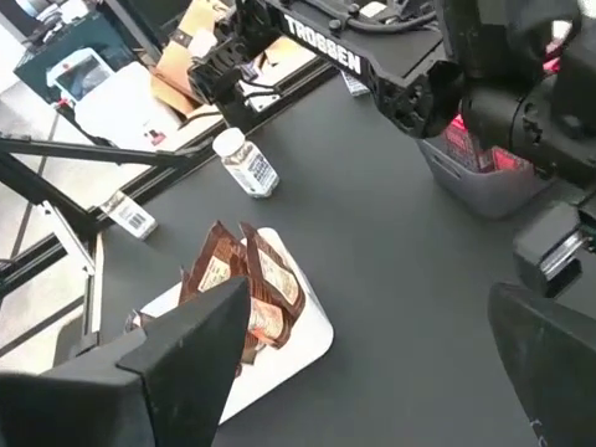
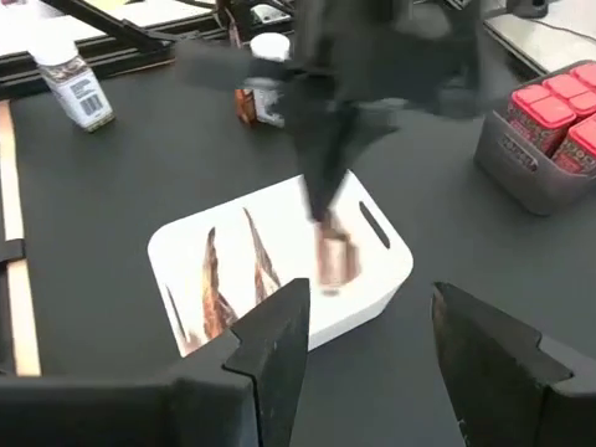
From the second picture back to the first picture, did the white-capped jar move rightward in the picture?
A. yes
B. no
A
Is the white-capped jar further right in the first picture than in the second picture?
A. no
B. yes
B
